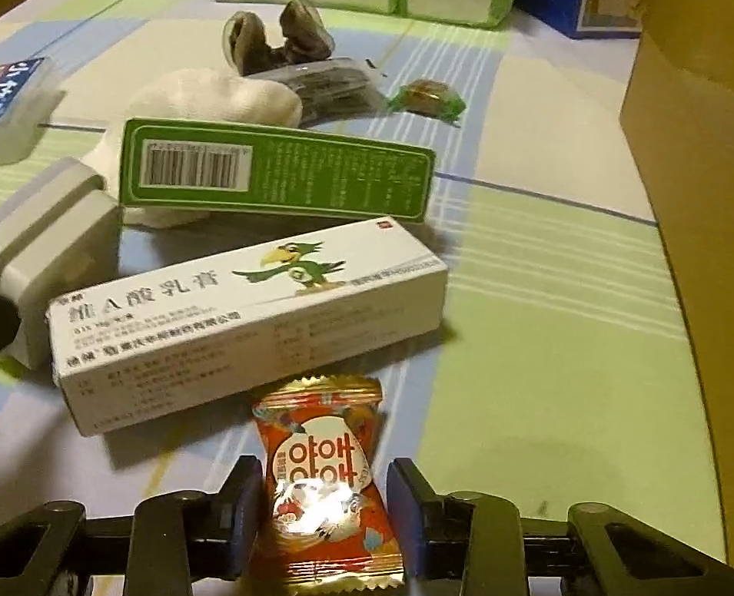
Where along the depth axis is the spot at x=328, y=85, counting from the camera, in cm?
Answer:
The depth is 30.0 cm.
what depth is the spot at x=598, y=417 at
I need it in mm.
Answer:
Its depth is about 190 mm.
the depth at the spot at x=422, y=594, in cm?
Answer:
I'd say 13.7 cm.
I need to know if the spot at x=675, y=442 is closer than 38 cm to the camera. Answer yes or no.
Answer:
Yes
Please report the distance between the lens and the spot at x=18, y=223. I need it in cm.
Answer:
Depth: 15.6 cm.
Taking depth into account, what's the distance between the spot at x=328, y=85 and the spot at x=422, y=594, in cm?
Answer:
About 25.5 cm, straight-line.
